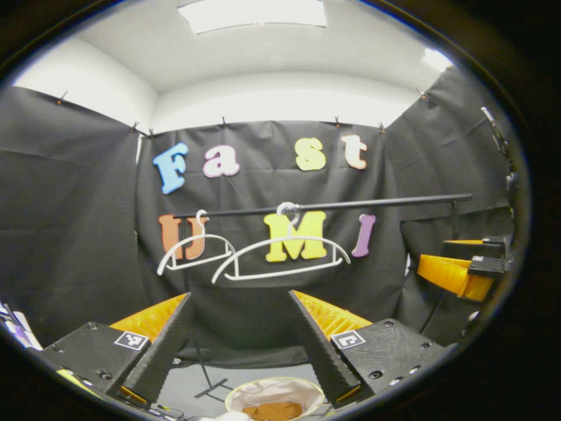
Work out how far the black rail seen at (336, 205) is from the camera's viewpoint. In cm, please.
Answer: 39.4
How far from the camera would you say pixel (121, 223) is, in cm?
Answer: 75.3
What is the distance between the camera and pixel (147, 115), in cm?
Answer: 154.4
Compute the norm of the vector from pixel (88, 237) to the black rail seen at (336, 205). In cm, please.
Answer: 103.9
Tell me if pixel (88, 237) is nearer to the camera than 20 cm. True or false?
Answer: false
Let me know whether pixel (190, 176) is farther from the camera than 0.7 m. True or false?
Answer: true
